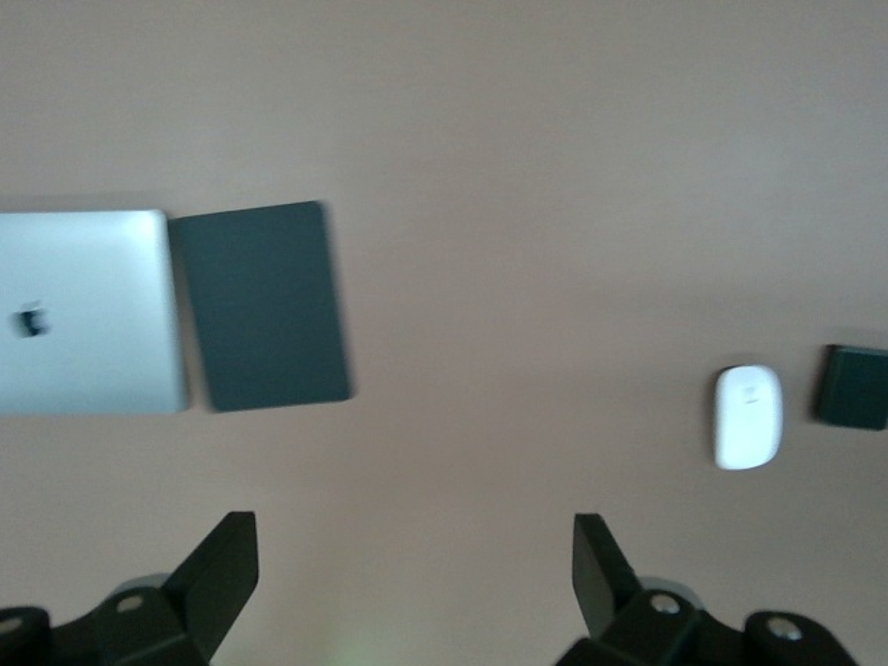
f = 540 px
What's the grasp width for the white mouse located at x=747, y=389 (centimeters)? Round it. I'd estimate 7 centimeters.
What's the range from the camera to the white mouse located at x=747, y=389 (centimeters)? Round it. 54 centimeters from the camera.
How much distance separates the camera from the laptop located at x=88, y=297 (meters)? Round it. Its depth is about 0.55 meters.
